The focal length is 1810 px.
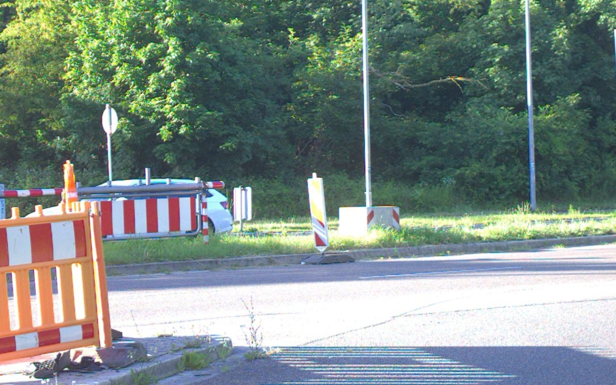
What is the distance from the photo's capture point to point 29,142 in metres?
60.1

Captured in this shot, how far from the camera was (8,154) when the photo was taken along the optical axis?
61.6m

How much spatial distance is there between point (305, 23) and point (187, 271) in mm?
44602

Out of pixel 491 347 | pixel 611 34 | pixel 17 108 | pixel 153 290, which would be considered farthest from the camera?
pixel 611 34

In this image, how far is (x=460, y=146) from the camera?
200 ft

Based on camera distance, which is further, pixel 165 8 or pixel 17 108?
pixel 17 108

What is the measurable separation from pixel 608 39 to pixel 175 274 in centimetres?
4266

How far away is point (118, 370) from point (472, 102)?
175 ft

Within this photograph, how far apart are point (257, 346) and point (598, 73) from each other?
51.0 m

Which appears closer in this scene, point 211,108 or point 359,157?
point 211,108

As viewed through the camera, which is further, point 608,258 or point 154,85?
point 154,85

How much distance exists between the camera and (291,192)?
185 ft

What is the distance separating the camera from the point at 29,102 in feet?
198

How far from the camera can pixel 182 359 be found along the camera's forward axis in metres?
12.8

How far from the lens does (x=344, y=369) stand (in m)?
12.9

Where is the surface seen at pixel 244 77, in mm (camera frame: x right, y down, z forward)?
(-1972, -3532, 55829)

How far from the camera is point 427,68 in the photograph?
208 feet

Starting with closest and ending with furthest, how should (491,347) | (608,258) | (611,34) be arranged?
1. (491,347)
2. (608,258)
3. (611,34)

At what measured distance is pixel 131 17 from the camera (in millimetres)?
55167

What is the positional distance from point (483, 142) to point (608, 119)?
302 inches

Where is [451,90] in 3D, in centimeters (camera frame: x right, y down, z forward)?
(509, -360, 6441)

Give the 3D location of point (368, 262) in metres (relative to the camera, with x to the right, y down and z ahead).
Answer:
(0.91, 1.05, 26.99)

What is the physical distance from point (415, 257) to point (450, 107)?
38.1m
